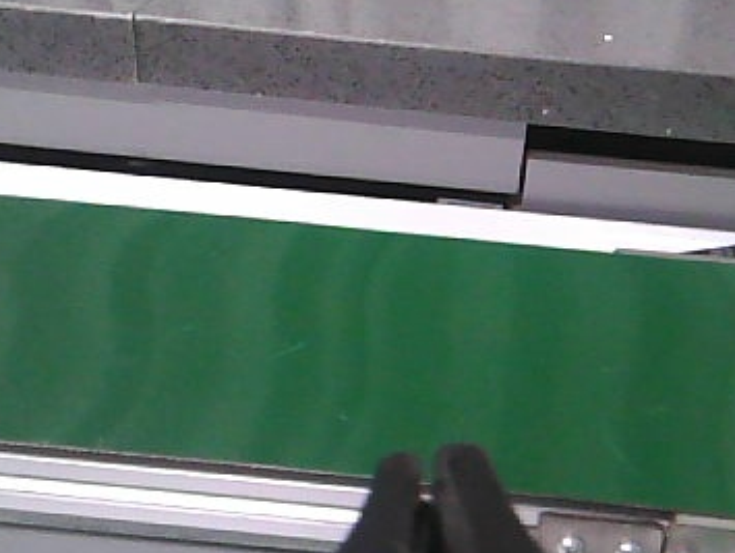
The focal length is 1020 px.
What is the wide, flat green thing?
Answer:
A conveyor belt
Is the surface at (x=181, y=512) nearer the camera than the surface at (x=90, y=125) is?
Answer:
yes
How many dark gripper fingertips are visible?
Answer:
There are two dark gripper fingertips.
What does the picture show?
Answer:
An empty green conveyor belt with pale metal edges runs past a speckled grey ledge, with dark gripper fingers at the bottom.
